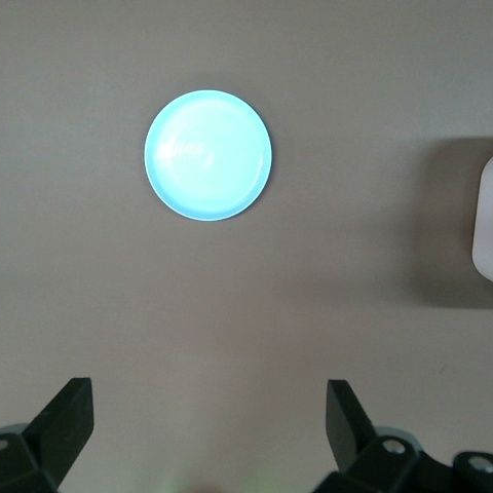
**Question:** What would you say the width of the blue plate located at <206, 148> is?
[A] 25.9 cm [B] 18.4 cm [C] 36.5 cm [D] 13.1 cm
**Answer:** B

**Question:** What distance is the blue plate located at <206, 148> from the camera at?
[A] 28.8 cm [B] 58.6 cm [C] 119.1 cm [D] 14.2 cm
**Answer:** B

